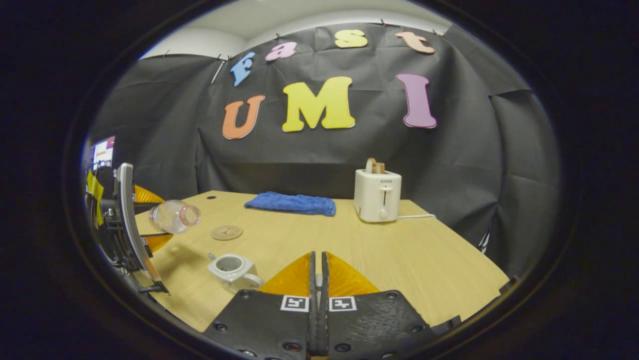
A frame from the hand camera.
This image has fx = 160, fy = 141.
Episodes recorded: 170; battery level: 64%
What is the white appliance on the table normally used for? Toasting bread
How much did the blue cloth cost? Can't tell from a photo
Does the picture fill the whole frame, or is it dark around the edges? It's dark around the edges, with the scene showing through a rounded fisheye view.
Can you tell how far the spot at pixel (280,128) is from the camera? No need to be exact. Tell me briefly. About 30 inches.
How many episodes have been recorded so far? So far, 170 episodes have been recorded.
